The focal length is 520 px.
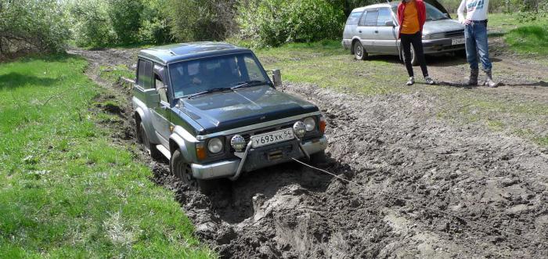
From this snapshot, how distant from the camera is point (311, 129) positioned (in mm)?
6703

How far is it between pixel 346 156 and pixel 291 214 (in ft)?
7.83

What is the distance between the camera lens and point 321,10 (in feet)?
77.7

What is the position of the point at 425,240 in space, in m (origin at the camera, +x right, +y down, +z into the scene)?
(1.34, 0.99, 4.60)

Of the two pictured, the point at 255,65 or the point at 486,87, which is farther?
the point at 486,87

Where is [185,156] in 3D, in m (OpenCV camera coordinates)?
(-1.10, 0.33, 6.46)

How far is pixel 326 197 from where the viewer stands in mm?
6074

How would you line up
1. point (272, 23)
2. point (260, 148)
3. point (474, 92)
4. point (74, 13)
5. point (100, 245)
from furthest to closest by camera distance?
point (74, 13) → point (272, 23) → point (474, 92) → point (260, 148) → point (100, 245)

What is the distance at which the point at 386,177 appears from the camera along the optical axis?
644cm

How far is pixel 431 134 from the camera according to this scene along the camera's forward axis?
761 centimetres

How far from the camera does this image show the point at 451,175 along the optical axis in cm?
595

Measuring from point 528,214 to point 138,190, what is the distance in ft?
14.4

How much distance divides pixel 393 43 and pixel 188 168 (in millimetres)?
9589

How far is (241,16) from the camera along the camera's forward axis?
28672mm

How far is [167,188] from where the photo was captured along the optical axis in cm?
692

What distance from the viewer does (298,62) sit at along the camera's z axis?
1797 cm

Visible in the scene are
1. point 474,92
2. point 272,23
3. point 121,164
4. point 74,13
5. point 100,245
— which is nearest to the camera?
point 100,245

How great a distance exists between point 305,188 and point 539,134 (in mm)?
3031

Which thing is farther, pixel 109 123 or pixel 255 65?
pixel 109 123

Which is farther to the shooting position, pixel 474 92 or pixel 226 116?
pixel 474 92

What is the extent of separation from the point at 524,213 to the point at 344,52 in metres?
15.4

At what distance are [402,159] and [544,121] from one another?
78.0 inches

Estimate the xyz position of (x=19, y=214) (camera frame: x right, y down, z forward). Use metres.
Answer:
(-2.76, 0.92, 5.62)
